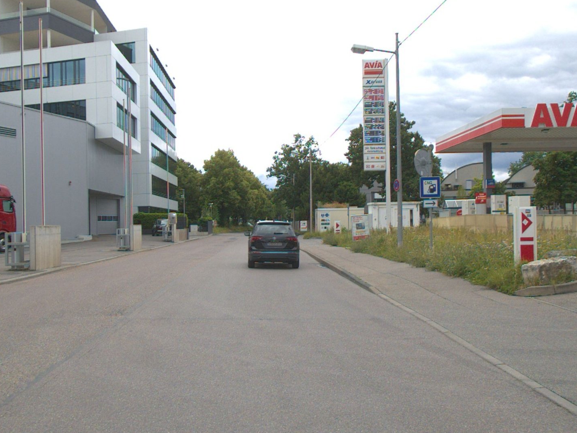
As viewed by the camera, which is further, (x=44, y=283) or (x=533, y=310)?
(x=44, y=283)

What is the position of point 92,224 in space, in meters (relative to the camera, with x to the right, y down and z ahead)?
(-19.05, 0.70, 63.04)

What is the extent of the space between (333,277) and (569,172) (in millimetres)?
62990

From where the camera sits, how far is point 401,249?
863 inches

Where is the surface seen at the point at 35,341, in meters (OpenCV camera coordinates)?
(-3.24, 1.53, 8.28)

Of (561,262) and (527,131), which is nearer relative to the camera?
(561,262)

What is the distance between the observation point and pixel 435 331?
9.26 m

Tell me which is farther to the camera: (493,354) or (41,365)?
(493,354)

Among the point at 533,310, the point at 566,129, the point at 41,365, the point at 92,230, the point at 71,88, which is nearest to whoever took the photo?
the point at 41,365

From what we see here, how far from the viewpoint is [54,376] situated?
6.44 meters

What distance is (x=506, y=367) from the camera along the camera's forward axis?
7038 mm

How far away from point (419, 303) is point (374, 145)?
2582cm

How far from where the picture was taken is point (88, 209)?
174 ft

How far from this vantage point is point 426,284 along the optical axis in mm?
14641

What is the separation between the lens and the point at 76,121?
5168 cm

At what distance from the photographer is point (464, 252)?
15.9 meters

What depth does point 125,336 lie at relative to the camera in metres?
8.70

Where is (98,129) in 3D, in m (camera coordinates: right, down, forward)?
(-16.27, -7.06, 55.65)

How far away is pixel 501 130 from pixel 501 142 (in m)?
3.32

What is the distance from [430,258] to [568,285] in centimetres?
612

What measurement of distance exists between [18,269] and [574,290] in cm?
1615

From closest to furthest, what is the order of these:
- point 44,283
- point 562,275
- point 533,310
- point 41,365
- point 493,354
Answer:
point 41,365 → point 493,354 → point 533,310 → point 562,275 → point 44,283

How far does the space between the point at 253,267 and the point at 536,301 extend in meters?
12.2
